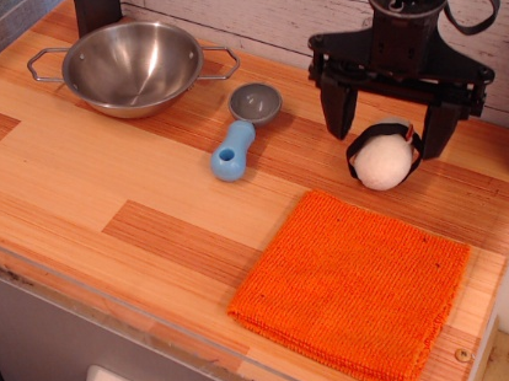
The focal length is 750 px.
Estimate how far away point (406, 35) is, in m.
0.391
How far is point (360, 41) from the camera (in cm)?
42.9
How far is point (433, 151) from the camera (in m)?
0.447
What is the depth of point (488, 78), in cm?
40.4
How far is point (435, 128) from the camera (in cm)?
43.0
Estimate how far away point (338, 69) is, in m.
0.435
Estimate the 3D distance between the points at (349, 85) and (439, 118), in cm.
5.5
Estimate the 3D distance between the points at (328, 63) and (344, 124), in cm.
4.9
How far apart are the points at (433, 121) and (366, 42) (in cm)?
5.9
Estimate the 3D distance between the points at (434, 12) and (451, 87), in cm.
5.8
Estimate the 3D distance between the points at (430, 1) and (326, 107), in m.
0.099
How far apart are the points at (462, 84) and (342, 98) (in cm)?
6.8
